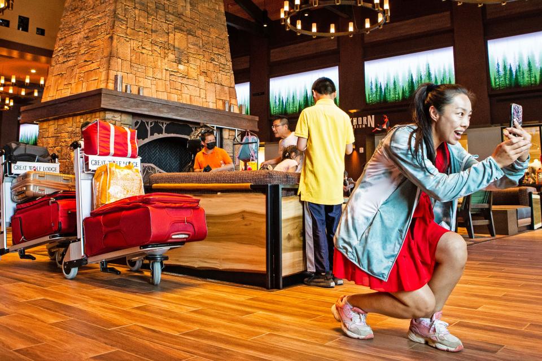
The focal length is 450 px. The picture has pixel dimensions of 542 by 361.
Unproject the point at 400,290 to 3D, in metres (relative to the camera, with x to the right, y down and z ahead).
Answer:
(0.48, 0.41, 1.65)

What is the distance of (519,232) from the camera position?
7160mm

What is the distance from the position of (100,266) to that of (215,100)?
4.79 metres

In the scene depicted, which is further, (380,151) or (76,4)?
(76,4)

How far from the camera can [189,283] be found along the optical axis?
3.09m

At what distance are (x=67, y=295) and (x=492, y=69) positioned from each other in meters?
10.1

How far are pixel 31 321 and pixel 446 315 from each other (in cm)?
196

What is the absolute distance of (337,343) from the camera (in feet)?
5.72

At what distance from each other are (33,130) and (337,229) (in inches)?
633

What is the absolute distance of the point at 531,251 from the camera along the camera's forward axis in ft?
15.3

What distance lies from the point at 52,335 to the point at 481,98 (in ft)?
33.3

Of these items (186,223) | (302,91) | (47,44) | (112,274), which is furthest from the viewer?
(302,91)

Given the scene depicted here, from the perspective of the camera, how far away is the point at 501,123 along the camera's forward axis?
975 cm

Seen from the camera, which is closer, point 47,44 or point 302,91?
point 47,44

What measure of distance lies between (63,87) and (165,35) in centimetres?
177

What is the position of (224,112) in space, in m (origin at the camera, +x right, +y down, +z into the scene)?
(-0.78, -1.15, 7.59)

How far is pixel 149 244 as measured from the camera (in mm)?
2736

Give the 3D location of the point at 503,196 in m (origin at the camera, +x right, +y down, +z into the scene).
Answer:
(4.06, 0.27, 7.82)

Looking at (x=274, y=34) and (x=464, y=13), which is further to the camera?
(x=274, y=34)

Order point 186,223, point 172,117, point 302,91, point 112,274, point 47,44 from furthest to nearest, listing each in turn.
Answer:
point 302,91 → point 47,44 → point 172,117 → point 112,274 → point 186,223

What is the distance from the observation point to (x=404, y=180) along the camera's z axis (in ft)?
5.59

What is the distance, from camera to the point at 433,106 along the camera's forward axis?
5.28 feet

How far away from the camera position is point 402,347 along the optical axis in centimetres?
170
